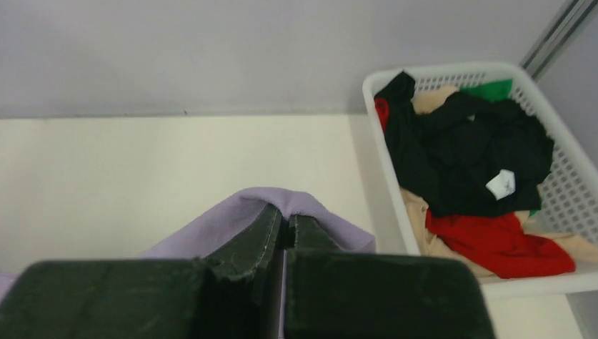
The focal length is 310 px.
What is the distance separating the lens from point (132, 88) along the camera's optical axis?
1.826 ft

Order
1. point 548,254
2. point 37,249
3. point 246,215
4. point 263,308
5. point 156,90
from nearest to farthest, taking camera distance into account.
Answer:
1. point 263,308
2. point 246,215
3. point 548,254
4. point 37,249
5. point 156,90

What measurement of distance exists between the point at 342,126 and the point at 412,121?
6.27 inches

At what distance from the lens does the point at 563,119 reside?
1.516ft

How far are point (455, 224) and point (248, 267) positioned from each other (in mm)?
363

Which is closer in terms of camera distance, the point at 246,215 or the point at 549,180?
the point at 246,215

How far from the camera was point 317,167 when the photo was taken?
52.9 cm

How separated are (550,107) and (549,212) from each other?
152 mm

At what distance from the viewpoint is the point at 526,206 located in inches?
15.53

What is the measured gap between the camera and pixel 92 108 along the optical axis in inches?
23.64

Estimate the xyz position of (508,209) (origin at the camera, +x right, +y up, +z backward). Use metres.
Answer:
(0.260, -0.050, -0.379)

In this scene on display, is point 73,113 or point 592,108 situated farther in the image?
point 73,113

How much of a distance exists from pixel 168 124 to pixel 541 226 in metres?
0.633

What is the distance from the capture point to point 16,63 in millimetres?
507

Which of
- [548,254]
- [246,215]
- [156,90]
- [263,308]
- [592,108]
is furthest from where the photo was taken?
[156,90]

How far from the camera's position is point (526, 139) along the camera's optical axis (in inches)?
16.68

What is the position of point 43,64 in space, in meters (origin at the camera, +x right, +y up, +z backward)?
(-0.432, 0.177, -0.510)

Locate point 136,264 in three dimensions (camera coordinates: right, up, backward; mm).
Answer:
(-18, -11, -34)

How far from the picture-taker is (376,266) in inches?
1.32

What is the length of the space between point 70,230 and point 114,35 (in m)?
0.314

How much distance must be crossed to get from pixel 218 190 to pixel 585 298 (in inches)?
21.43

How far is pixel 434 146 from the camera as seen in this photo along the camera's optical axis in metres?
0.411

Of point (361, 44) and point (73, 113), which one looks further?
point (73, 113)
